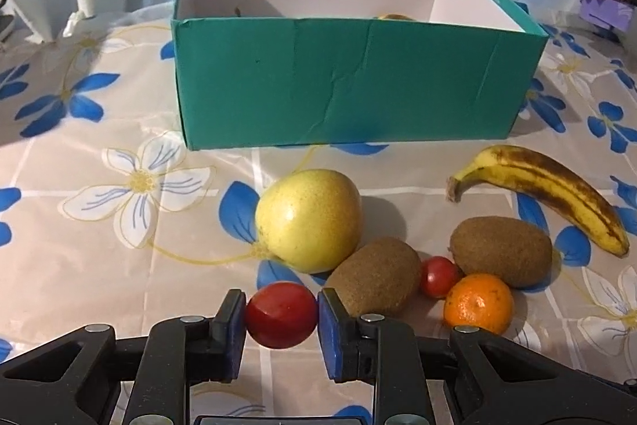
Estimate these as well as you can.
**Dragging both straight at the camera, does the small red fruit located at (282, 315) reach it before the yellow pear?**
Yes.

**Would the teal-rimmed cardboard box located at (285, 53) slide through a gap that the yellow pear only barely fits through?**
No.

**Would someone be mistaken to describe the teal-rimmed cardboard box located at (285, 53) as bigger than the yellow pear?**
No.

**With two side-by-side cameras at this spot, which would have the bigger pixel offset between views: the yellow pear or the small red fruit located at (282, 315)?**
The small red fruit.

